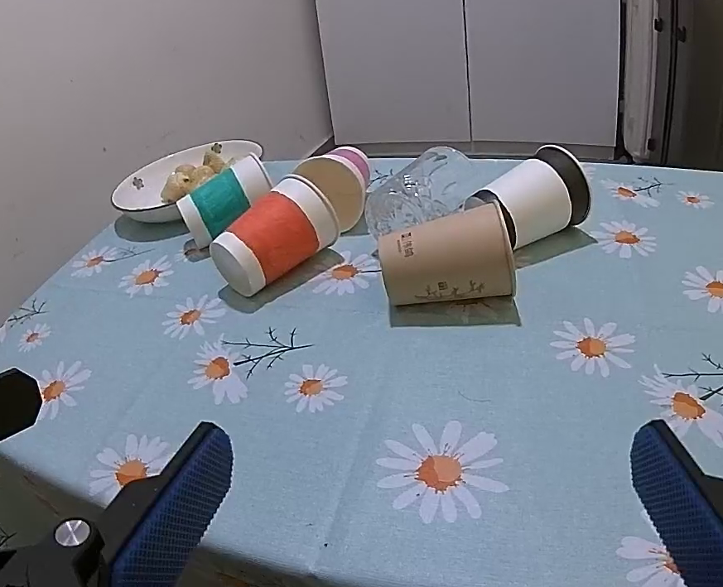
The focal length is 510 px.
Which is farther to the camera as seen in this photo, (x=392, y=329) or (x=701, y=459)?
(x=392, y=329)

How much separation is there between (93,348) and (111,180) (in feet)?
2.11

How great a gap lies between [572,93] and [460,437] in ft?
5.05

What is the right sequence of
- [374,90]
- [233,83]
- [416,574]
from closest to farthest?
1. [416,574]
2. [233,83]
3. [374,90]

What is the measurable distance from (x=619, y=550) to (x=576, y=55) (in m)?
1.59

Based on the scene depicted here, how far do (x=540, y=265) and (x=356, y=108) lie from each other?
150.4 cm

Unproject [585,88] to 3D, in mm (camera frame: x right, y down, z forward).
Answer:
(711, -675, 1446)

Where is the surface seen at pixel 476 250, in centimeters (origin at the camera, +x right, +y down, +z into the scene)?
(7.5, -2.8, 32.8)

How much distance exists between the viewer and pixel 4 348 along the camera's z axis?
1.361ft

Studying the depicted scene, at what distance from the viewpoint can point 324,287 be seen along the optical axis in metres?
0.41

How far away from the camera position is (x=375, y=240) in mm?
462

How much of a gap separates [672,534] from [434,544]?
15.8 centimetres

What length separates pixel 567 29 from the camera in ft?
4.43

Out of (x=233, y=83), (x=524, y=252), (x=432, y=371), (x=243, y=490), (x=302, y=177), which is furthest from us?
(x=233, y=83)

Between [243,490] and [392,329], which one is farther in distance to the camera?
[392,329]

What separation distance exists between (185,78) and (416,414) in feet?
3.53

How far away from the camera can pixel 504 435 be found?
0.865 ft

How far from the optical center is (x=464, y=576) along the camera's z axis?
202 millimetres

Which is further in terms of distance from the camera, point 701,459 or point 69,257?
point 69,257

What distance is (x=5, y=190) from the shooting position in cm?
67.2

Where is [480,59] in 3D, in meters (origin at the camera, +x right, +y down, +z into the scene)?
(0.372, -0.767, 1.504)

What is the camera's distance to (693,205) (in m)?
0.43

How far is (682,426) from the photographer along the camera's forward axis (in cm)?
23.9
